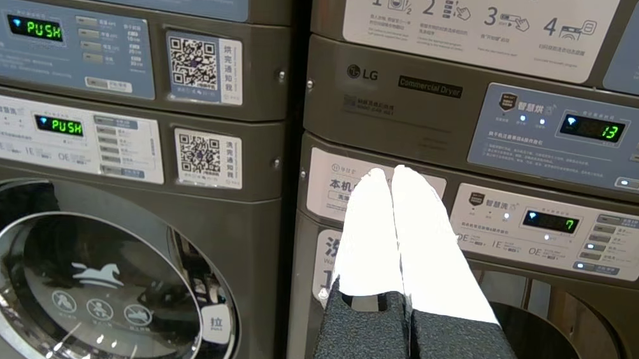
depth of the surface at (228,199)	66cm
measured depth of the surface at (545,218)	53cm
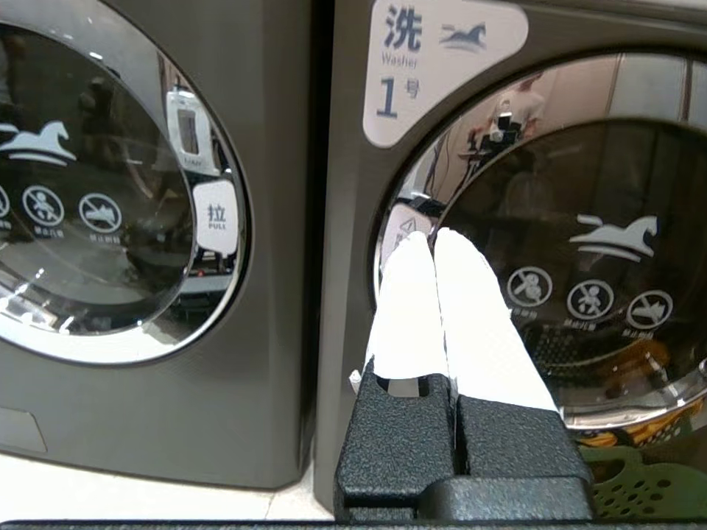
depth of the surface at (120,76)	55cm
measured depth of the surface at (177,203)	63cm
